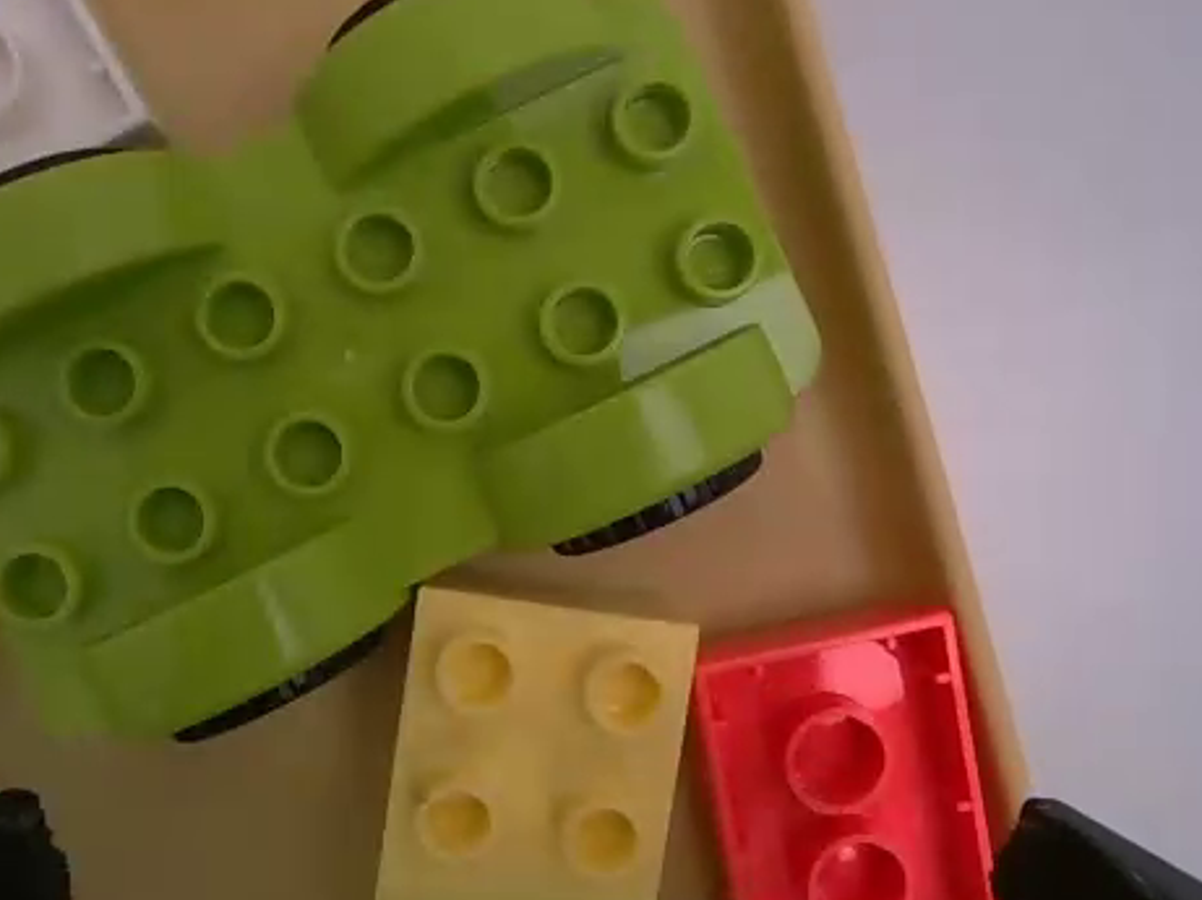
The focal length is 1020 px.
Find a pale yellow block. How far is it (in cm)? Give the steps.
Location: (535, 776)
Edges: (392, 761), (670, 801)
Size in the image = sqrt((670 - 392)**2 + (801 - 761)**2) = 281 px
Actual size ~ 3.2 cm
Distance from the camera = focal length * actual size / size in the image = 1020 * 3.2 / 281 = 11.6 cm
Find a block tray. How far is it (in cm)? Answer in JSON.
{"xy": [212, 877], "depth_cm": 13.4}
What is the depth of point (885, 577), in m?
0.130
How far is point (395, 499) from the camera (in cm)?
11.0
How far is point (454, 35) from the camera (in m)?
0.099
